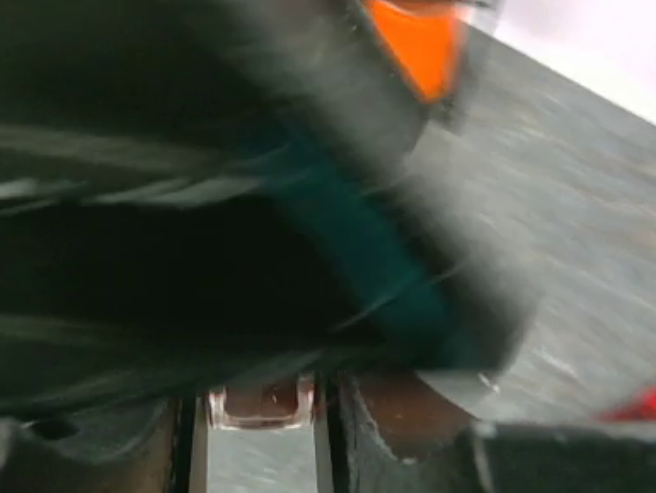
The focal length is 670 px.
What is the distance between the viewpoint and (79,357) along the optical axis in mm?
74

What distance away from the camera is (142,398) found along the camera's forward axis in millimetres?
80

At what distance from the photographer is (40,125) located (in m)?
0.060

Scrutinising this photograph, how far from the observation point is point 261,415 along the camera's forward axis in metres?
0.120

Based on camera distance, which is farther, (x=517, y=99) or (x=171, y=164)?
(x=517, y=99)

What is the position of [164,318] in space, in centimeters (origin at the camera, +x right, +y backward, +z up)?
(-1.9, -7.5, -0.8)

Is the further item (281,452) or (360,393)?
(281,452)

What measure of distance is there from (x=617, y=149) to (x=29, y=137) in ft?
2.164

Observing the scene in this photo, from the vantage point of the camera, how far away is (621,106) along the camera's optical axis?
681 mm

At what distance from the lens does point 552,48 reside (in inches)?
28.19

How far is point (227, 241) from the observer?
0.070 meters

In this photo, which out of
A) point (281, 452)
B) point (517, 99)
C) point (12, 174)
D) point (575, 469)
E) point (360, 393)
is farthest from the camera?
point (517, 99)

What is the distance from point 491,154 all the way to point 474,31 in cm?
19.0

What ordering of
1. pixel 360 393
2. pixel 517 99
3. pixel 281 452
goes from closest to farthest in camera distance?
pixel 360 393 → pixel 281 452 → pixel 517 99

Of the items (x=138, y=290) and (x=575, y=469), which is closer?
(x=575, y=469)

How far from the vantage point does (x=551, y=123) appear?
2.149 ft

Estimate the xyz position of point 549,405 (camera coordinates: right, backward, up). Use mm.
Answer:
(152, -480, -109)

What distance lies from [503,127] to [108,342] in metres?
0.615

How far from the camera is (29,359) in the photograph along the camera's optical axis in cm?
7.2

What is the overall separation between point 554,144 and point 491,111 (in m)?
0.066

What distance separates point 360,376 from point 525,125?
0.595 meters

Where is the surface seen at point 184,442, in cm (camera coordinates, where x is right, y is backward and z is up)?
(-2.1, -9.9, -2.9)

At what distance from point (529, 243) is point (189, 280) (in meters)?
0.523
